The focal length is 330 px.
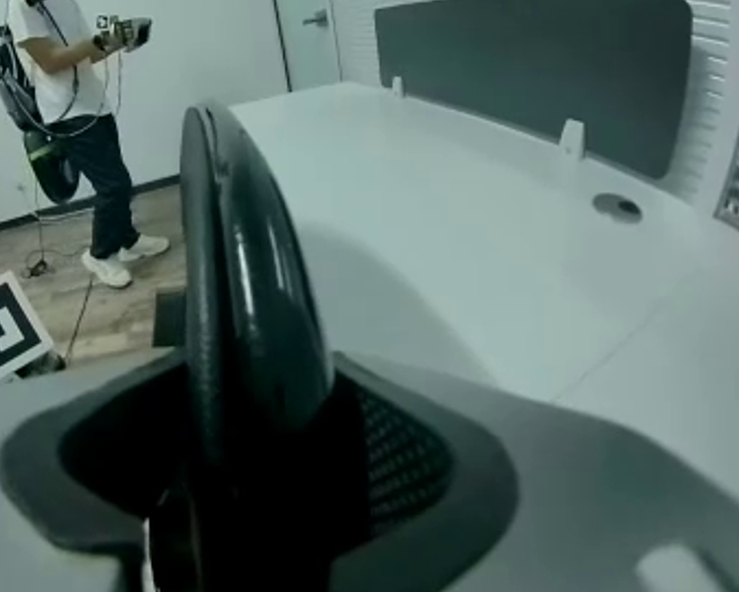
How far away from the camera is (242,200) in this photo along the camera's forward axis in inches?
3.14

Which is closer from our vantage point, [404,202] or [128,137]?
[404,202]

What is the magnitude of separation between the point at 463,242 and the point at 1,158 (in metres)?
2.978

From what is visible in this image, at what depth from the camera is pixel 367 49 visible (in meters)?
0.907

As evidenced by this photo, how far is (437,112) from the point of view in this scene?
26.88 inches

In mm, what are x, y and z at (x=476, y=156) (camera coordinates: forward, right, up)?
(509, 180, 208)

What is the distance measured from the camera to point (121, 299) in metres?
1.281

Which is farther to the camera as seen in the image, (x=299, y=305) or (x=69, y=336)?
(x=69, y=336)

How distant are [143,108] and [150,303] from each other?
1417 millimetres

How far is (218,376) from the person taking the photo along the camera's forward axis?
78mm

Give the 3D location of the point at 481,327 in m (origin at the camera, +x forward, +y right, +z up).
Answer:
(0.283, 0.089, -0.027)

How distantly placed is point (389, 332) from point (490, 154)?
1.253 ft

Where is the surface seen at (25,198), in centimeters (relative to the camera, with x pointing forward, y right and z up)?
(154.9, -257.7, 56.7)

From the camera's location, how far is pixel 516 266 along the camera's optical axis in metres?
0.331

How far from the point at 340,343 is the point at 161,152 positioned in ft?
7.645

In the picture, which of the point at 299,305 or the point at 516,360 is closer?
the point at 299,305

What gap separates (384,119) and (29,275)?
83.68 inches

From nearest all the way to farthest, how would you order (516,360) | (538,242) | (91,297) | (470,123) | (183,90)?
(516,360) → (538,242) → (470,123) → (91,297) → (183,90)

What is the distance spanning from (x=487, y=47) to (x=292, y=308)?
26.77 inches

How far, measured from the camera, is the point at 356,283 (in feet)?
1.053

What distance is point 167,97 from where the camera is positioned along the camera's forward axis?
160.4 centimetres

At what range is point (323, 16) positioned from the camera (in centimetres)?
102.5

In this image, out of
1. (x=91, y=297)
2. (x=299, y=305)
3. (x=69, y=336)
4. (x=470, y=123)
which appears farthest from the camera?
(x=91, y=297)
